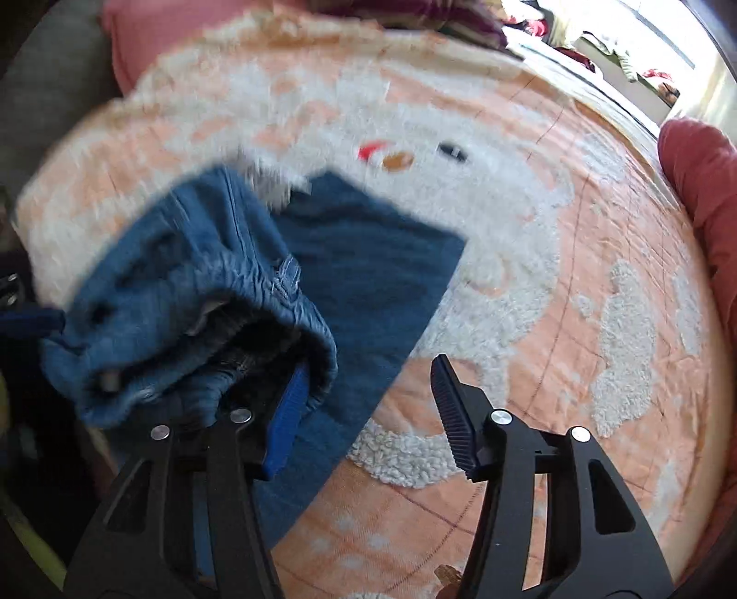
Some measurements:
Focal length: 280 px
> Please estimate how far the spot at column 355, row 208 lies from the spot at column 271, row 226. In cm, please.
About 5.0 centimetres.
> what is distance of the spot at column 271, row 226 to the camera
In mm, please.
About 140 millimetres.
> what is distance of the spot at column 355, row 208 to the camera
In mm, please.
About 161 millimetres.
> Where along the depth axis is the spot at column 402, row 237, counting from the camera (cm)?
About 15.7 centimetres.
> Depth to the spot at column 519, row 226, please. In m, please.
About 0.207 metres.
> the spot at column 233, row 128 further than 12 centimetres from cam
Yes.
